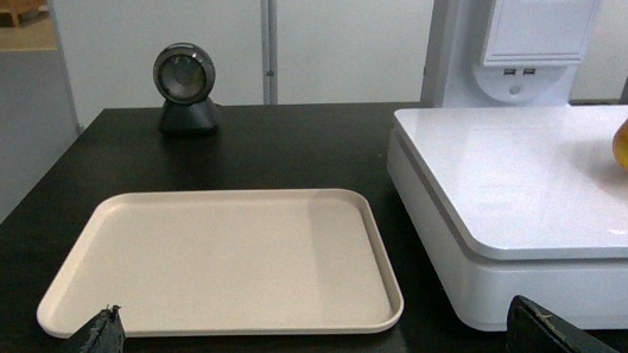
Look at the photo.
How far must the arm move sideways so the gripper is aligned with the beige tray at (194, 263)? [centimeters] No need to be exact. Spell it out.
eight centimetres to the left

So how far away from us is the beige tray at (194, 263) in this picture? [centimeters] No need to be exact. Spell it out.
forty-six centimetres

